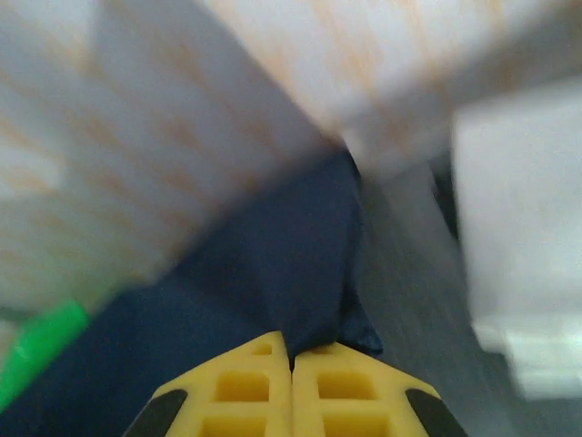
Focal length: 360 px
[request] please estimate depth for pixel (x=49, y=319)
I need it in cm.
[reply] about 66.9 centimetres
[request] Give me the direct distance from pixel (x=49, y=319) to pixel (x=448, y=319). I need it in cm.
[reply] about 70.0 centimetres
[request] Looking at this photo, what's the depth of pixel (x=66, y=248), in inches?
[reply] about 23.9 inches
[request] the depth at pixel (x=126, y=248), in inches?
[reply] about 24.8 inches
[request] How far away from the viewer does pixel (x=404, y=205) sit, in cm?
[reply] about 45.8 centimetres
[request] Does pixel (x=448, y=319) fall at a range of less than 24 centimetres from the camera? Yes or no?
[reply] no
